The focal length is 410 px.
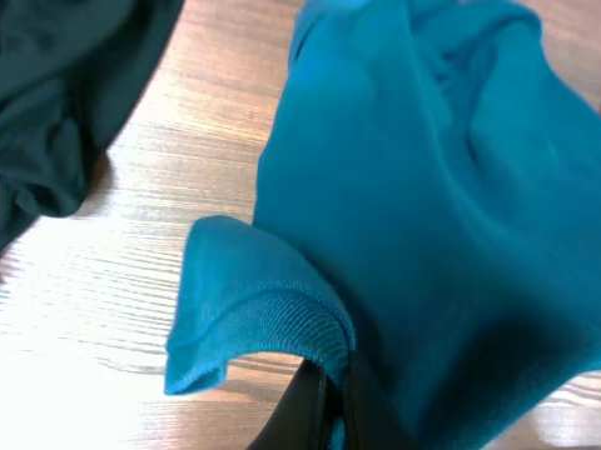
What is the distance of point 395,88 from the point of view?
358 mm

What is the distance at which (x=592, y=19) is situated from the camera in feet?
1.555

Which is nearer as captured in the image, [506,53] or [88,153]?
[88,153]

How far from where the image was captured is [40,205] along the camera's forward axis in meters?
0.343

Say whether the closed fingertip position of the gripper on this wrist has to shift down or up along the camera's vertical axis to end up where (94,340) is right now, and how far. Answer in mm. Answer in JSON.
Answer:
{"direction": "down", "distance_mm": 76}

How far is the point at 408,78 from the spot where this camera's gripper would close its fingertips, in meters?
0.324

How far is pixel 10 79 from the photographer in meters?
0.327

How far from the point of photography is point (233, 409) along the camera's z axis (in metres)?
0.436

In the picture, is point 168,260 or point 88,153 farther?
point 168,260

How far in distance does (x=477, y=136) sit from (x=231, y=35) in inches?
10.31

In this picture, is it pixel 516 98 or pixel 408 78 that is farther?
pixel 516 98

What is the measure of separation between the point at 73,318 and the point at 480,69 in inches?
18.41

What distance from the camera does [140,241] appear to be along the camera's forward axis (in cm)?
40.2

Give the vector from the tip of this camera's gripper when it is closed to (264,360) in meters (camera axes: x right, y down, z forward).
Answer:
(-0.045, 0.110, 0.342)

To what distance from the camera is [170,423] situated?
42.5 cm

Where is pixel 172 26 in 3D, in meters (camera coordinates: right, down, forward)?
(-0.117, -0.183, 0.386)

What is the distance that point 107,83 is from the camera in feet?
1.232

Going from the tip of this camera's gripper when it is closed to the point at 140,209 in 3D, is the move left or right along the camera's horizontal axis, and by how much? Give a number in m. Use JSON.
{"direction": "left", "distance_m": 0.158}

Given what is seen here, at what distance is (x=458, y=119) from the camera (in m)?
0.396

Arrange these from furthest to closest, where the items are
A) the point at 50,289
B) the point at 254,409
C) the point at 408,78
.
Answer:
the point at 254,409 > the point at 50,289 > the point at 408,78

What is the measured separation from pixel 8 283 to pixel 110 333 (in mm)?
97

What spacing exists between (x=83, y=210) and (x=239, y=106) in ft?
0.571

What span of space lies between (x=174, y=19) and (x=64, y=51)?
0.101m

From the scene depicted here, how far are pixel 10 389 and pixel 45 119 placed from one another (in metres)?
0.249

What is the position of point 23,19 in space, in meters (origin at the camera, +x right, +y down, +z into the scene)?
(-0.216, -0.161, 0.338)

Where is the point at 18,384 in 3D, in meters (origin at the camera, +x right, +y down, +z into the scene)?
(-0.257, 0.147, 0.395)

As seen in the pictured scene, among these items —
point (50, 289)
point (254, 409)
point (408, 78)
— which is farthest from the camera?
point (254, 409)
